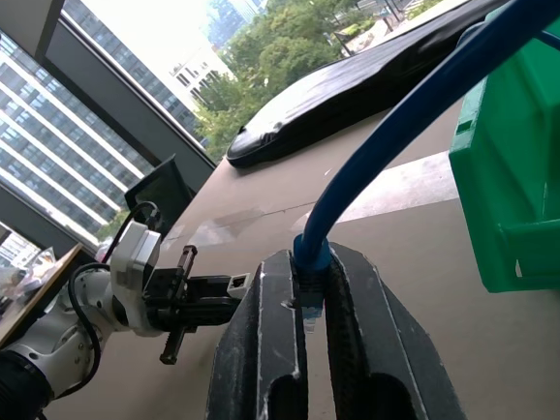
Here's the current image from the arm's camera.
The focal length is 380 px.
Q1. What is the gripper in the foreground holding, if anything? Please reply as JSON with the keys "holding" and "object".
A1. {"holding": true, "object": "blue cable"}

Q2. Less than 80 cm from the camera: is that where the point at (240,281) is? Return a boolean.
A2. true

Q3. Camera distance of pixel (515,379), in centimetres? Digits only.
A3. 16

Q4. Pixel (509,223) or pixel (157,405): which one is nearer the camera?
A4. pixel (509,223)

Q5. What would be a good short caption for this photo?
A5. Robot gripper holding a blue cable

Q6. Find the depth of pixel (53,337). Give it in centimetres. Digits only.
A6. 33

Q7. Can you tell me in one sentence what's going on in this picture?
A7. A dark gripper holds the end of a blue cable above a table, with another robot arm on the left, a green bin on the right and city buildings and trees outside the windows.

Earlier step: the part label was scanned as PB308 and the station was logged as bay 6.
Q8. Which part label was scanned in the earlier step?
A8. The scanned part label was PB308.

